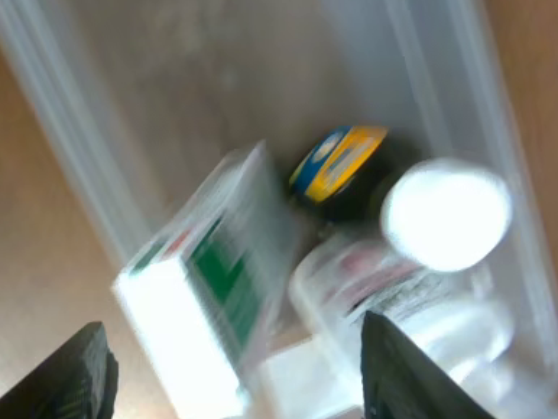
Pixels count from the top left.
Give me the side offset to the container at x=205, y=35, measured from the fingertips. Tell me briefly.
Approximately 0.6 centimetres left.
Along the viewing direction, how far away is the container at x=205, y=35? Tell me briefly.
The container at x=205, y=35 sits about 23.6 centimetres away.
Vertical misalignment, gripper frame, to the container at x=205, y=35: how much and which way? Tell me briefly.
Roughly 3.8 centimetres up.
